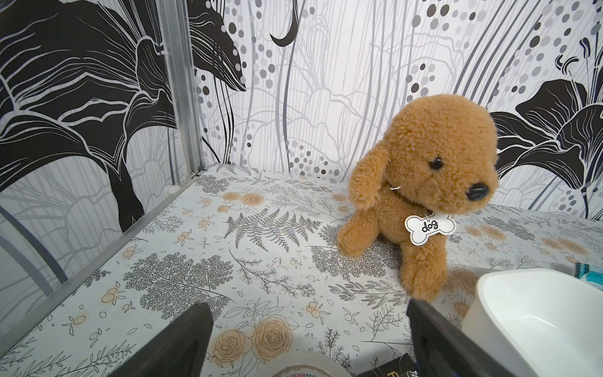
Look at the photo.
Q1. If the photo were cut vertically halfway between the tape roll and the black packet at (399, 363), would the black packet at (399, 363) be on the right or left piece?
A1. right

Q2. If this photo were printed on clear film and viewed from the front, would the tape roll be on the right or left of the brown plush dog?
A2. left

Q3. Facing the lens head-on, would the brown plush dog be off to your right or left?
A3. left

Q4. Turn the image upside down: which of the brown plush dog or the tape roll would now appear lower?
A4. the brown plush dog

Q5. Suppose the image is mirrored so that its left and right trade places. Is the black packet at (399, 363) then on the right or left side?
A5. left

